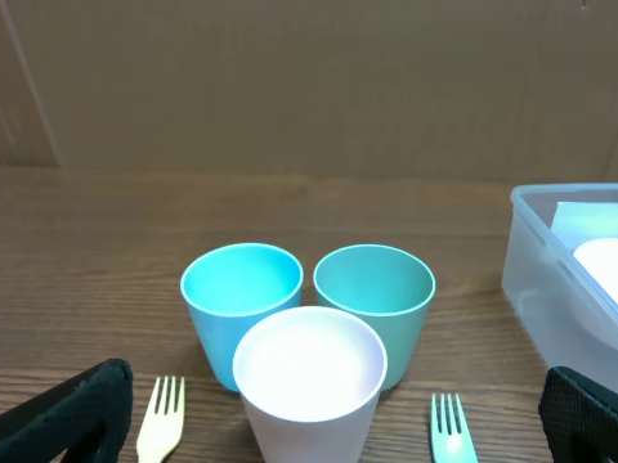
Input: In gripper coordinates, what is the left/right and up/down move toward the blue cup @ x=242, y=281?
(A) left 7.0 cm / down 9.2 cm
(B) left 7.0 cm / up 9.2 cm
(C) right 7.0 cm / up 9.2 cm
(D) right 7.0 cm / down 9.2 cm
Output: (A)
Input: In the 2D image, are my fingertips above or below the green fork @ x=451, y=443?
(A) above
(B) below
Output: (A)
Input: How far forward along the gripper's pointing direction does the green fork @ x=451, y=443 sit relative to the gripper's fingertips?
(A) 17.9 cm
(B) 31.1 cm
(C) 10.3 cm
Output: (C)
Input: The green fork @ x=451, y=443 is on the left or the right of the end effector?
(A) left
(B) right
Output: (B)
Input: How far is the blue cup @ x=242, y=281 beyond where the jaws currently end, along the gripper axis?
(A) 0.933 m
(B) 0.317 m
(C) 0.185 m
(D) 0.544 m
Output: (C)
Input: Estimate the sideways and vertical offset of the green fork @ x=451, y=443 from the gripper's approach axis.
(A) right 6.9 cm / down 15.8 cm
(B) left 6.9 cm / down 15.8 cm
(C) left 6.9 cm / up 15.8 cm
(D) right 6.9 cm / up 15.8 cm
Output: (A)
